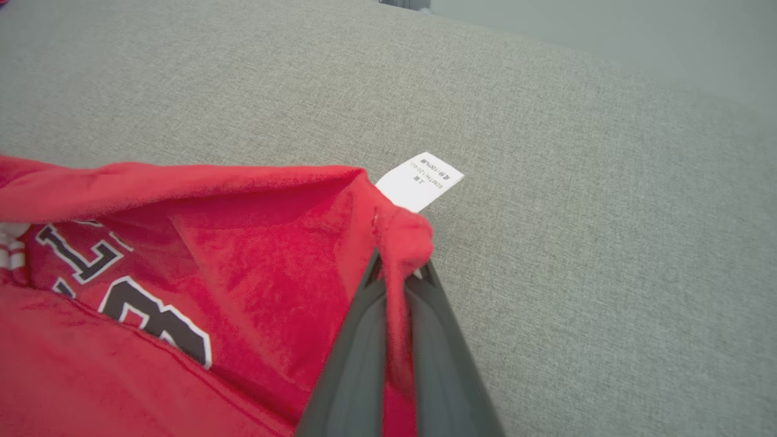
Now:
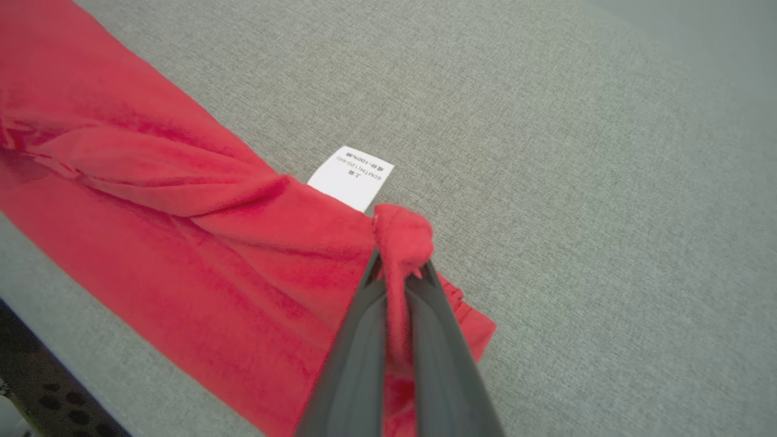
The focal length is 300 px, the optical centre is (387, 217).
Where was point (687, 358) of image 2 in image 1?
[713, 421]
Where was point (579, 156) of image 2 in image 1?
[552, 219]
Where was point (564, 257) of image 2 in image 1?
[562, 340]
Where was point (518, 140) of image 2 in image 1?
[486, 216]
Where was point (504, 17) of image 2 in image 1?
[447, 82]
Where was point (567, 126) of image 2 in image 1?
[533, 188]
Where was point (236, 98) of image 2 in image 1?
hidden
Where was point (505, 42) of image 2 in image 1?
[452, 110]
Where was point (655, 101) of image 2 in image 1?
[615, 134]
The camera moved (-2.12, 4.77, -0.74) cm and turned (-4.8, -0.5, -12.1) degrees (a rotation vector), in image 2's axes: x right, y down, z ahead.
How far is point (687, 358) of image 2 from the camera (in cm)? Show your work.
In image 1: (713, 421)
Lens distortion: too large to triangulate
Depth by eye ≈ 15.8 cm
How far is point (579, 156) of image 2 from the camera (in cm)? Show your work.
In image 1: (552, 219)
Lens distortion: small
With the camera's turn undone = (552, 219) rotated by (4.8, 0.5, 12.1) degrees = (554, 229)
Shift in y = 229 − 156 = 73 px
Pixels from centre = 229 − 217 = 12 px
Depth = (focal length × move down − pixels from centre × move ahead) / shift = (300 × 4.77 − 12 × (-0.74)) / 73 = (1431 − (-8.88)) / 73 = 1439.88 / 73 = 19.7 cm
